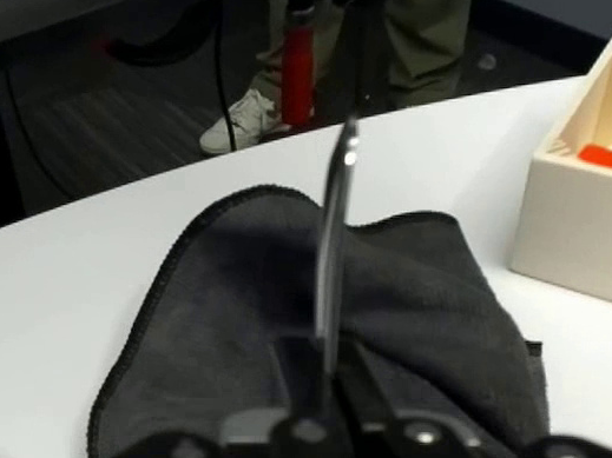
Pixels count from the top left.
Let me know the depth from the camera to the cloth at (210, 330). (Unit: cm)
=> Relative to the camera, the cloth at (210, 330) sits at a depth of 34.1 centimeters.
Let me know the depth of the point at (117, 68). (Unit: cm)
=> Relative to the camera, the point at (117, 68) sits at a depth of 228.2 centimeters.
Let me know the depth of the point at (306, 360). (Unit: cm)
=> Relative to the camera, the point at (306, 360) sits at a depth of 15.7 centimeters.
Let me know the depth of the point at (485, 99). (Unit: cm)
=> Relative to the camera, the point at (485, 99) sits at a depth of 54.1 centimeters.
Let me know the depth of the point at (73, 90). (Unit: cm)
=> Relative to the camera, the point at (73, 90) sits at a depth of 220.2 centimeters.
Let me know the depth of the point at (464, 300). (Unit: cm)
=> Relative to the camera, the point at (464, 300) sits at a depth of 32.1 centimeters.
